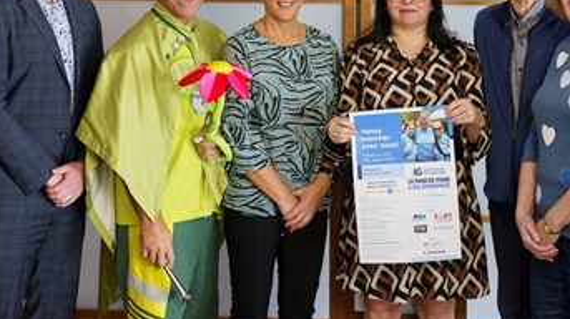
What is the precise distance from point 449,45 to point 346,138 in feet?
1.39

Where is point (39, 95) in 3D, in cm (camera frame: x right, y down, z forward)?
(-74, -19, 223)

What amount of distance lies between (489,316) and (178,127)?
2.05 m

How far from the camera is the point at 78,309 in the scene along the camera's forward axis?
368 centimetres

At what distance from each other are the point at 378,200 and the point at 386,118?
0.24 metres

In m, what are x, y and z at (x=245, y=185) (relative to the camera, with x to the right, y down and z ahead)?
(-0.12, 0.08, 2.21)

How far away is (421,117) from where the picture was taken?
212cm

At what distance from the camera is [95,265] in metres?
3.65

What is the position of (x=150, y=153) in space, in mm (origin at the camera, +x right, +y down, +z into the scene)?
(-395, -18, 2173)

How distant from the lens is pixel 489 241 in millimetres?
3564

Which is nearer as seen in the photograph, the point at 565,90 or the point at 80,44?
the point at 565,90

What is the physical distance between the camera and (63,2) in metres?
2.33

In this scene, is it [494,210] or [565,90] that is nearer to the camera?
[565,90]

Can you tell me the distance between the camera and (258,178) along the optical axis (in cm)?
218

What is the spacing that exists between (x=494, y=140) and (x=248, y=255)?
0.83 metres

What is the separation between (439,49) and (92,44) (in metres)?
1.10

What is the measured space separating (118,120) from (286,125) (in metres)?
0.49

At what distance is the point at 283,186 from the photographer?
7.18 ft

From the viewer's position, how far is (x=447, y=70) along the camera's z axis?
2.16m

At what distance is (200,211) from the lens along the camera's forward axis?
2278 millimetres
